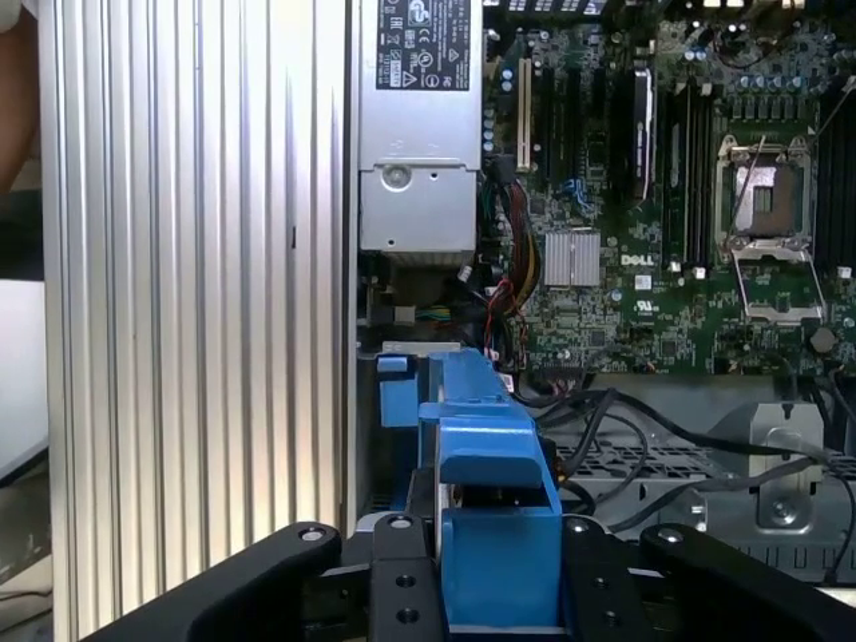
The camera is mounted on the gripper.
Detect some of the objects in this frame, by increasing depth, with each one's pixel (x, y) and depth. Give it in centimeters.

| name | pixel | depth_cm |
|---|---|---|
| silver power supply | [420, 94] | 28.3 |
| black cable | [718, 484] | 31.7 |
| black cable | [587, 502] | 35.6 |
| black cable | [504, 347] | 39.4 |
| black cable | [697, 439] | 40.5 |
| green motherboard | [712, 268] | 41.5 |
| black cable | [542, 401] | 42.4 |
| black cable | [832, 440] | 42.8 |
| black cable | [793, 395] | 42.9 |
| black cable | [614, 349] | 42.9 |
| black cable | [577, 405] | 43.0 |

